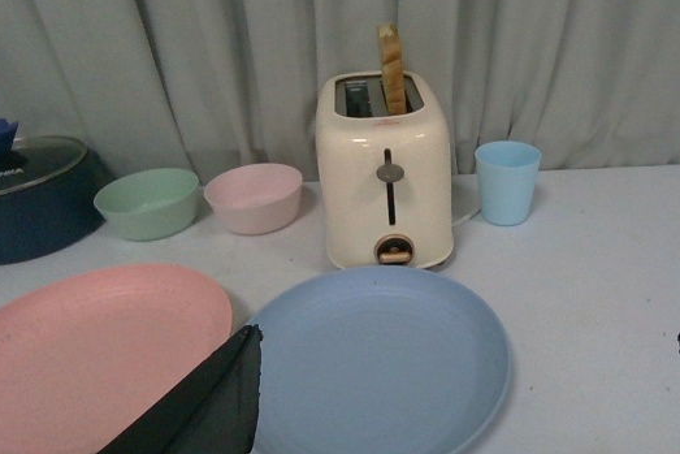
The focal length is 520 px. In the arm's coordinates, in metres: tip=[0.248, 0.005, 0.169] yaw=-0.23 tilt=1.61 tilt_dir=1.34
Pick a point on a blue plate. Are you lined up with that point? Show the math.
Blue plate: pixel (380, 373)
Going straight down, the gripper lands: below the image
Gap right in the image ≈ -0.042 m
Gap up in the image ≈ 0.241 m
Image right, in the arm's axes = (cos(yaw), sin(yaw)) = (cos(-0.23), sin(-0.23)) = (0.974, -0.228)
Image up, in the arm's axes = (-sin(yaw), cos(yaw)) = (0.228, 0.974)
Move = gap right × image right + gap up × image up = -0.042 × (0.974, -0.228) + 0.241 × (0.228, 0.974) = (0.014, 0.244) m
Goal = tip + move = (0.248, 0.005) + (0.014, 0.244) = (0.262, 0.249) m
Distance to move = √(0.014² + 0.244²) = 0.244 m
Lined up (within 0.02 m)? 0.244 ≥ 0.02, so no
